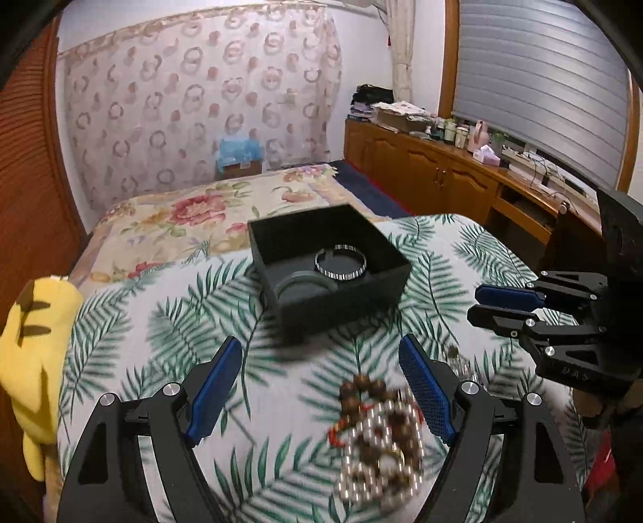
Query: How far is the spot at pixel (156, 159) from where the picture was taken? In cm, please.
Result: 145.9 centimeters
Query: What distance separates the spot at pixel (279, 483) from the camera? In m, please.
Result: 0.125 meters
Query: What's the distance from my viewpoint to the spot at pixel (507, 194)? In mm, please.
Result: 996 millimeters
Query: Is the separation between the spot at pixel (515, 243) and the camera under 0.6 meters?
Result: No
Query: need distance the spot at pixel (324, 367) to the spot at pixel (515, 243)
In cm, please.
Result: 165.1 centimeters
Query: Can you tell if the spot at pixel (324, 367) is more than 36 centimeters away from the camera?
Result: No
